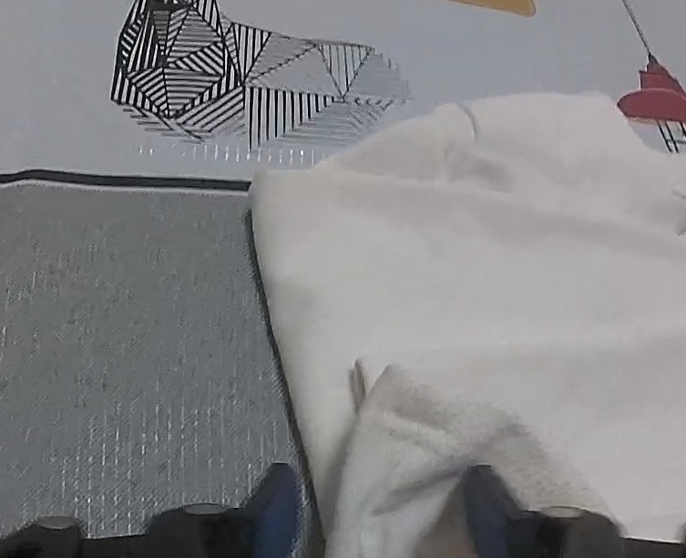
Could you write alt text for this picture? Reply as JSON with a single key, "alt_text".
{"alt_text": "A white piece of fabric with folded layers lying on a grey and white surface printed with striped geometric shapes, with dark gripper parts along the bottom edge."}
Give an estimate of the distance between the spot at (76,368) and the white garment at (632,291).
Around 19.2 centimetres.
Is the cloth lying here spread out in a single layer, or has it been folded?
It has been at least partly folded, with layers of fabric lying over one another.
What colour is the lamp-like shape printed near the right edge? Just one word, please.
Red
Estimate how far from the lens the spot at (479,241) is.
Around 22.1 centimetres.
At what distance from the camera does the white garment at (632,291) appear?
Around 22.9 centimetres.
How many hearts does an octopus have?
Three hearts
